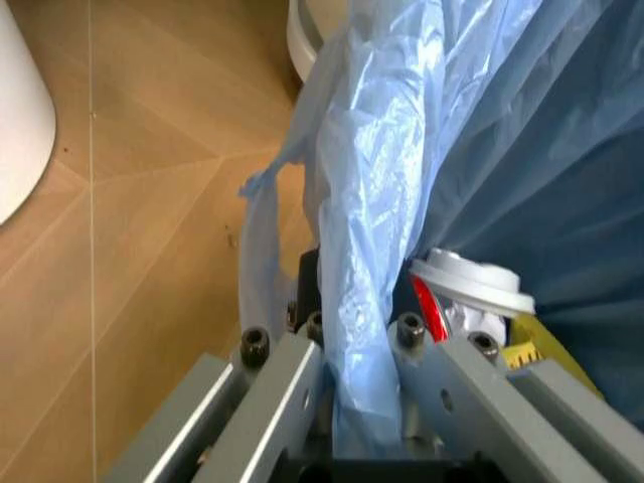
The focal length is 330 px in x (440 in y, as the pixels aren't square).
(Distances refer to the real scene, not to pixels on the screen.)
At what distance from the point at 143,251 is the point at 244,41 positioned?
39.7 centimetres

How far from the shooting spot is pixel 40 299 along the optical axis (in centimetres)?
42.4

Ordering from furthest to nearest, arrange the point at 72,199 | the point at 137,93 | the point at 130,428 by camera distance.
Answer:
the point at 137,93, the point at 72,199, the point at 130,428

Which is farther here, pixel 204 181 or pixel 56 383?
pixel 204 181

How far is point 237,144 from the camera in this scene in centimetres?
57.6

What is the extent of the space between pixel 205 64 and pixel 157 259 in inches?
12.70

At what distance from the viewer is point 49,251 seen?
1.476 feet

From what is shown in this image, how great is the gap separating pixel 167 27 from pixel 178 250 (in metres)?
0.391

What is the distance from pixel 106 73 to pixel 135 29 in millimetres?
105

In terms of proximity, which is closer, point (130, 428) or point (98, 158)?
point (130, 428)

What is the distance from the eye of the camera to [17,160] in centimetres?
44.1

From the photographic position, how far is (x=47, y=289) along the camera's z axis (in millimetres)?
431

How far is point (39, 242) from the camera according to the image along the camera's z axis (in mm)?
452

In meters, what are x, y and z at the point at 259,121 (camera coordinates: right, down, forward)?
(-0.111, -0.168, 0.605)

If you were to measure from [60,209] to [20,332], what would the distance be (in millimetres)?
138

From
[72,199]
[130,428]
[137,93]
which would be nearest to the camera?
[130,428]

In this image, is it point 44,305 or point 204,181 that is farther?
point 204,181

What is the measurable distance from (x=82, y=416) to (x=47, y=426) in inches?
1.35

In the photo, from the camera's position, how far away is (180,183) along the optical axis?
526mm

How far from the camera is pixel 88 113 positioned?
0.547 meters

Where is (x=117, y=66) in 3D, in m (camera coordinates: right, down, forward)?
(-0.371, -0.241, 0.597)

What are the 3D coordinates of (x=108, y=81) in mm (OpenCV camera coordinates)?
(-377, -216, 580)

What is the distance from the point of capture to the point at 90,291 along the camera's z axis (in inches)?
17.29
